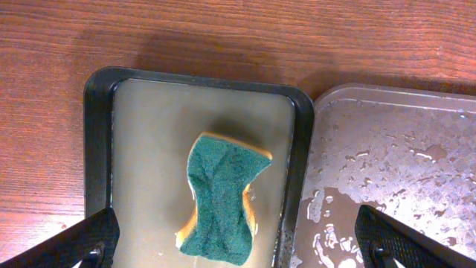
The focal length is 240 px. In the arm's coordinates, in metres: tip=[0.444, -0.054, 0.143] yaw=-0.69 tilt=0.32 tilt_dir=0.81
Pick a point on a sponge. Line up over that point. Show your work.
Sponge: pixel (227, 163)
Going straight down, the gripper lands at: (234, 154)
Offset right in the picture ~ -0.006 m
Offset up in the picture ~ -0.009 m
Picture right, in the arm's axes = (cos(yaw), sin(yaw)) = (cos(-0.69), sin(-0.69)) = (0.771, -0.637)
Picture up, in the arm's axes = (-sin(yaw), cos(yaw)) = (0.637, 0.771)
Move = offset right * picture right + offset up * picture up = -0.006 * (0.771, -0.637) + (-0.009) * (0.637, 0.771) = (-0.010, -0.003) m
Target = tip + move = (0.444, -0.054) + (-0.010, -0.003) = (0.434, -0.057) m
Distance to move = sqrt((-0.010)**2 + (-0.003)**2) = 0.010 m
Lined up already (within 0.02 m)? 0.010 < 0.02, so yes
